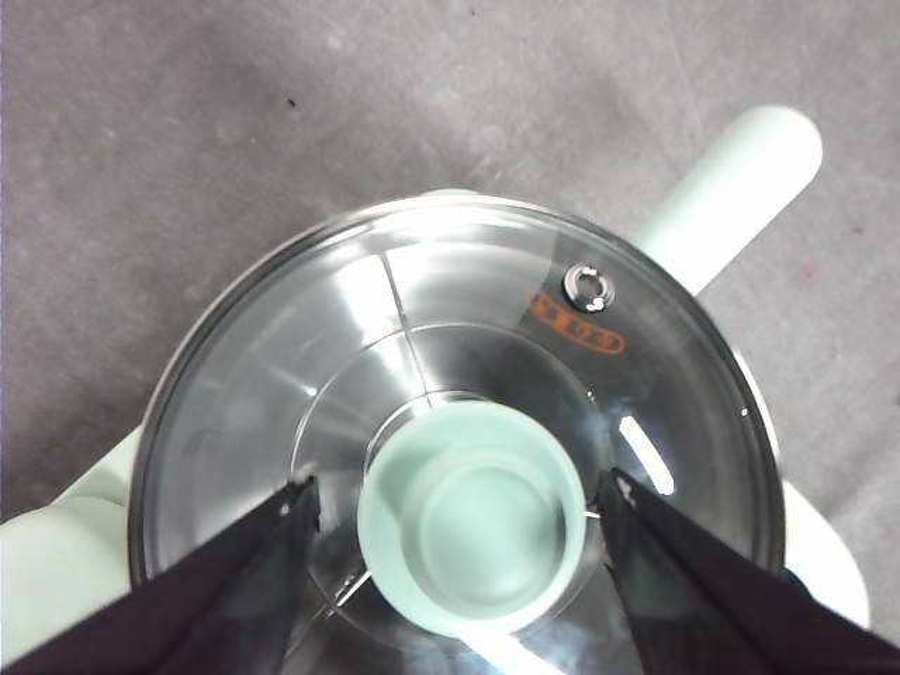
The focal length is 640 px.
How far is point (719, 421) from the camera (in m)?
0.16
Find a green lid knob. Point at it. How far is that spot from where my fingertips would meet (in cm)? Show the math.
Where the fingertips would meet: pixel (465, 491), depth ≈ 12.3 cm
Green lid knob: pixel (471, 513), depth ≈ 11.3 cm
Ahead = object depth − fingertip depth = 11.3 − 12.3 = -1.0 cm
Right of the fingertips ≈ 0.1 cm
Down from the fingertips ≈ 0.2 cm
Total distance = √(ahead² + right² + down²) = √((-1.0)² + 0.1² + 0.2²) = 1.0 cm
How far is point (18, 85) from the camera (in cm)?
31.0
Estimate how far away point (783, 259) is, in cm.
32.8
